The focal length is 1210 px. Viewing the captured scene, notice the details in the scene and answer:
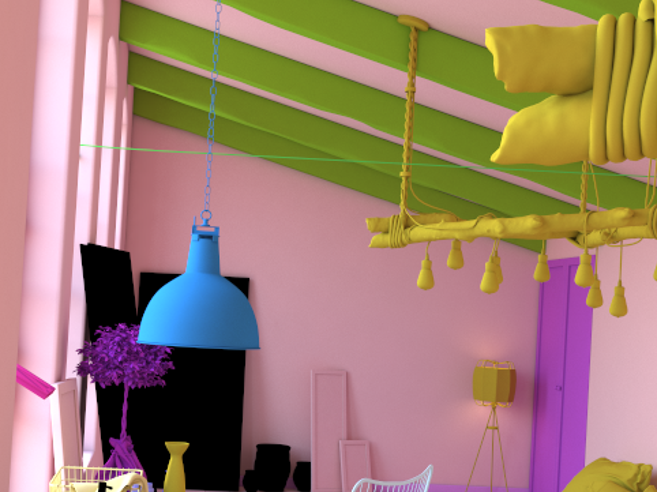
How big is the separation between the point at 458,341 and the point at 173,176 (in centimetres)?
352

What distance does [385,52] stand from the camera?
7.26 m

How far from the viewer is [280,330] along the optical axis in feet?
42.0

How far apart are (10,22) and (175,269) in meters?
9.38

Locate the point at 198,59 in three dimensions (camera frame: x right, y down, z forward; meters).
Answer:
(-0.98, -1.40, 9.12)

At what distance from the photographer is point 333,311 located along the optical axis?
12887 mm

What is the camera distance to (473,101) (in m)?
8.73

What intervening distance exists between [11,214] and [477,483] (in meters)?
10.1

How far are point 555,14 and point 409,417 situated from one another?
285 inches

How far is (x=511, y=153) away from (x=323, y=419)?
11117 mm

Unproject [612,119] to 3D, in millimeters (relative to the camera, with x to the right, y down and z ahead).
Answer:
(366, -163, 1582)

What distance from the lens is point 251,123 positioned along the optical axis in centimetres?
1099

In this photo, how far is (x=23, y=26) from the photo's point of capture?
367cm

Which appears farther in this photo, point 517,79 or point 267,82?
point 267,82

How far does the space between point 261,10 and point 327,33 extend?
0.42 metres

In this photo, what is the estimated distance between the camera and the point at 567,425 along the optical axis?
1204 centimetres

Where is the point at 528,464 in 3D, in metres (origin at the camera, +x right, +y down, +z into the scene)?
(2.16, 2.36, 13.08)

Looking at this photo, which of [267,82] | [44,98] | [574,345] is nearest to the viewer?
[44,98]

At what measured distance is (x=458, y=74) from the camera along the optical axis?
7.32 meters

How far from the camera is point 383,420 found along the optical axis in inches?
508

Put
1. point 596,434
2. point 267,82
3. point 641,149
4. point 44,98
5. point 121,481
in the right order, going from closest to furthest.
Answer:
point 641,149 → point 121,481 → point 44,98 → point 267,82 → point 596,434

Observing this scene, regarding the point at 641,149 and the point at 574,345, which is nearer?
the point at 641,149
